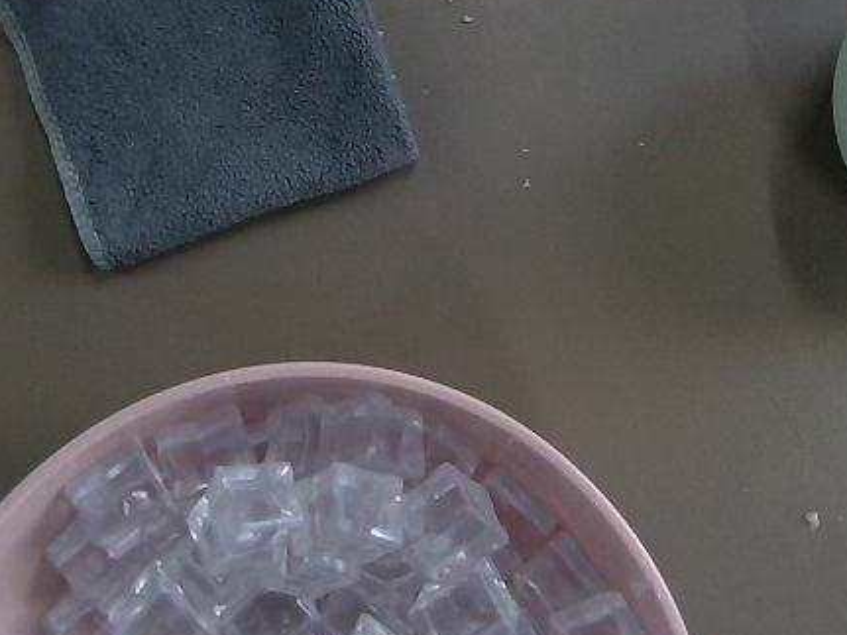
What's the grasp width for the ice @ (456, 531), in cm? Answer in JSON. Answer: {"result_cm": 2.5}
